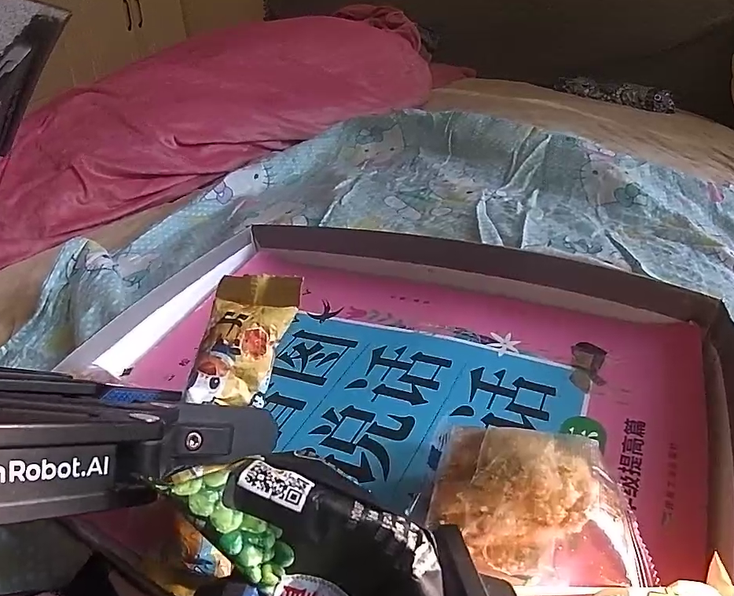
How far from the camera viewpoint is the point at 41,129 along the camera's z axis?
57.8 centimetres

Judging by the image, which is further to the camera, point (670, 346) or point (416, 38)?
point (416, 38)

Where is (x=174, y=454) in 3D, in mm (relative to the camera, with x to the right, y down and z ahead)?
(-51, 40, 116)

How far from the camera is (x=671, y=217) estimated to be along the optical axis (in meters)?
0.40

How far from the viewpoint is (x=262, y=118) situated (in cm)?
72.0

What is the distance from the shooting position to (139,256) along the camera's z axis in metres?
0.40

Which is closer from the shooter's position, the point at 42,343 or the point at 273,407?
the point at 273,407

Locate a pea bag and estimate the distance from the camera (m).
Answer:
(316, 533), 0.088 m

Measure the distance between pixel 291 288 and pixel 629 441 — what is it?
0.14 meters

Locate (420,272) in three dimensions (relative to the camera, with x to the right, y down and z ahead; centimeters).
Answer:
(3.2, -1.6, 29.1)

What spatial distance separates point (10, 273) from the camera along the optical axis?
0.47 metres

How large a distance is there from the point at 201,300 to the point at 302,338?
0.09 m

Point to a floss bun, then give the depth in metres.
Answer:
(521, 502), 0.122 metres

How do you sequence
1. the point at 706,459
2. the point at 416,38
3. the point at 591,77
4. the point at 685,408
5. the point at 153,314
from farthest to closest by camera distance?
the point at 591,77, the point at 416,38, the point at 153,314, the point at 685,408, the point at 706,459

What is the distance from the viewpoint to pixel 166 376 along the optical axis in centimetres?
24.0

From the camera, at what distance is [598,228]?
15.21 inches

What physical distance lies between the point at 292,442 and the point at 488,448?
0.09 m

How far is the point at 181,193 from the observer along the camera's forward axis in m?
0.64

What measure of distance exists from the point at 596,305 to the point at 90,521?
26.6 cm
